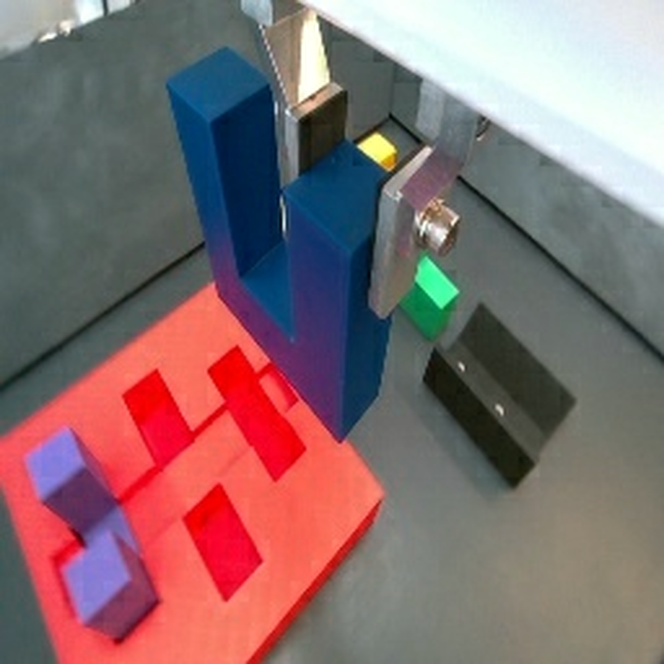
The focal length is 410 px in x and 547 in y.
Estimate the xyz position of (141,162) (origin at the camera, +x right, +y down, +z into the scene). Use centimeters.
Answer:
(-20.8, -14.7, 45.8)

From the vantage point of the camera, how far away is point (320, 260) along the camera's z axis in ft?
0.474

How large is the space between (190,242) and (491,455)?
384 mm

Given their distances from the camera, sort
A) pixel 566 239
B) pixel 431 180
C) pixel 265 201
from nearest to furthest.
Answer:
pixel 431 180 < pixel 265 201 < pixel 566 239

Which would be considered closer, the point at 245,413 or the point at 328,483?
the point at 328,483

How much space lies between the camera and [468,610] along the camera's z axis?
342 millimetres

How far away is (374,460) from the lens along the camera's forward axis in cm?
39.7

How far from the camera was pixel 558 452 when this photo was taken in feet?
1.342

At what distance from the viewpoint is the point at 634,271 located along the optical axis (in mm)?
474

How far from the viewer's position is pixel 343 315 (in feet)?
0.491

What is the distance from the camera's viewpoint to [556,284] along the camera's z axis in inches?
20.02

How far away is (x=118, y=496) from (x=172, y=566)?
0.064m

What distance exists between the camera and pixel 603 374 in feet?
1.484

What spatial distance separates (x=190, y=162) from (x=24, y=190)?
32.5 cm

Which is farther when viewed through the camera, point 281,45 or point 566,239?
point 566,239

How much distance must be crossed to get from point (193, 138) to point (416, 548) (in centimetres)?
31.2

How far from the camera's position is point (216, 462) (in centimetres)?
34.4

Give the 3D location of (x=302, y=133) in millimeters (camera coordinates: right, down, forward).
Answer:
(-8, -52, 138)

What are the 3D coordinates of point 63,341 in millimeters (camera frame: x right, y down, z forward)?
(-282, 5, 435)

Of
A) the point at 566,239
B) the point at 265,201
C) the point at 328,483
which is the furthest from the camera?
the point at 566,239

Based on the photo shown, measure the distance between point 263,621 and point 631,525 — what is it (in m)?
0.346

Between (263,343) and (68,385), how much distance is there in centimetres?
29.8

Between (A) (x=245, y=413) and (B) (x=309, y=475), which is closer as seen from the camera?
(B) (x=309, y=475)
